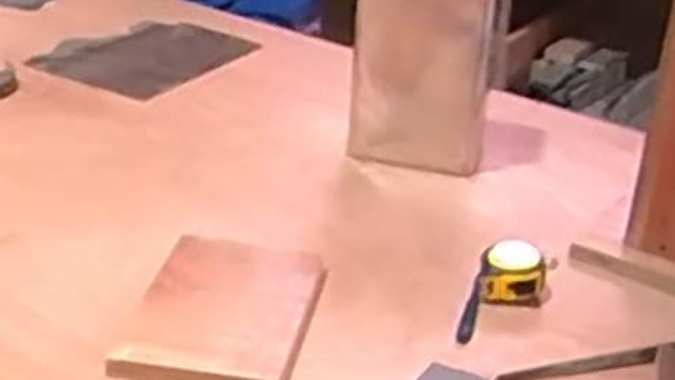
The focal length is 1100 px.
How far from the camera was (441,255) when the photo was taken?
109.8cm

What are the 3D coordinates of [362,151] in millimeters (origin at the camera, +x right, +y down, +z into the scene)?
(30, -45, 1297)

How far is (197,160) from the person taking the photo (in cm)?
125.6

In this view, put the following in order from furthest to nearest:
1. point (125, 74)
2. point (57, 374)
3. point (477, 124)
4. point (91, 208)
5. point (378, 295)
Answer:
point (125, 74), point (477, 124), point (91, 208), point (378, 295), point (57, 374)

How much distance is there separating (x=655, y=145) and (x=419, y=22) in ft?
1.192

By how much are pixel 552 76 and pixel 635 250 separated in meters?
0.957

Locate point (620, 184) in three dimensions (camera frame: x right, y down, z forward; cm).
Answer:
(32.7, -0.6, 124.7)

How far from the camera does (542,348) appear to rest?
0.963m

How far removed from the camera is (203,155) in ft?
4.147

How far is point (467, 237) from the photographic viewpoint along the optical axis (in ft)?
3.728

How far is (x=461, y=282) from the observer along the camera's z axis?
3.429 ft

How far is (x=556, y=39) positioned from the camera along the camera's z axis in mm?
2022

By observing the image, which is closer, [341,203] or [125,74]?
[341,203]

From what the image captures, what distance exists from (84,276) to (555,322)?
0.436m

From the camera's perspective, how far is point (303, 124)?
1.346 metres

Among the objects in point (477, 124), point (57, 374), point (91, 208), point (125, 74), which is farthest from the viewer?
point (125, 74)

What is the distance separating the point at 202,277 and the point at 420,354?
0.217 metres

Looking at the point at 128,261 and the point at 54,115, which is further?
the point at 54,115

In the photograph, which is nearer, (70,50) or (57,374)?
(57,374)

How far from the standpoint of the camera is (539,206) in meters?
1.191

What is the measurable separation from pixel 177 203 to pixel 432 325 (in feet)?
1.071

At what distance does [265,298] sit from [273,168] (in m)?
0.257

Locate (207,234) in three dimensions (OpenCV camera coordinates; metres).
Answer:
(-0.126, 0.044, 1.091)
